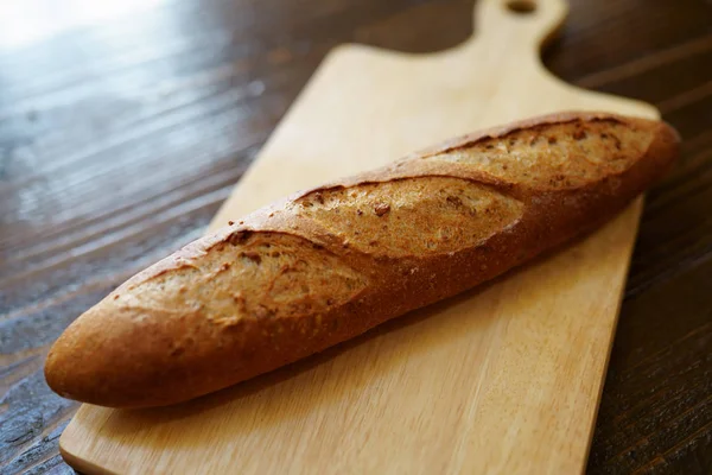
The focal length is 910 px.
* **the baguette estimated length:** 0.31 m
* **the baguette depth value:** 0.42 m
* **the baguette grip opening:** 0.07 m
